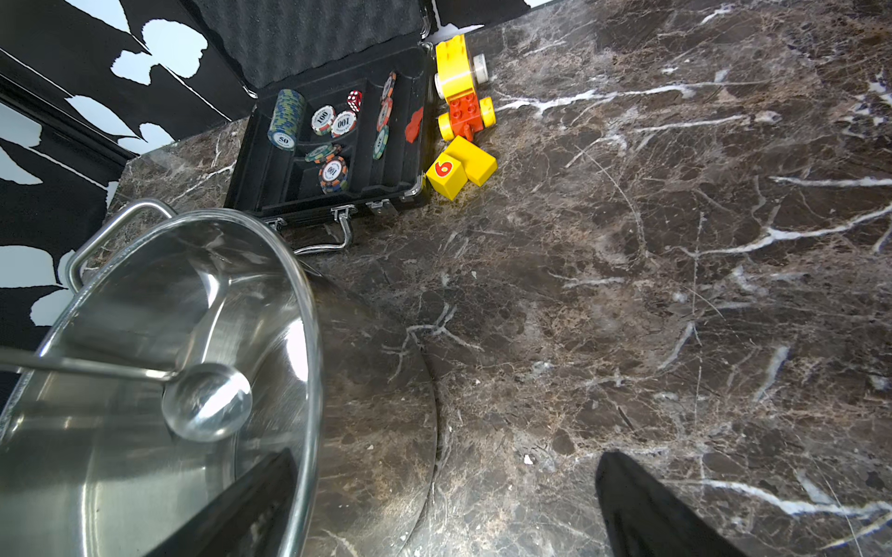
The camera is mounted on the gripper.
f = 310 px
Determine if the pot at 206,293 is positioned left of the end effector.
yes
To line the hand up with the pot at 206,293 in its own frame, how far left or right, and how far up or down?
left 203 millimetres, then down 36 millimetres
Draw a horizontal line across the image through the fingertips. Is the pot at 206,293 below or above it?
above
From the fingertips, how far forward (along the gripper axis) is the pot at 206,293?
172 millimetres
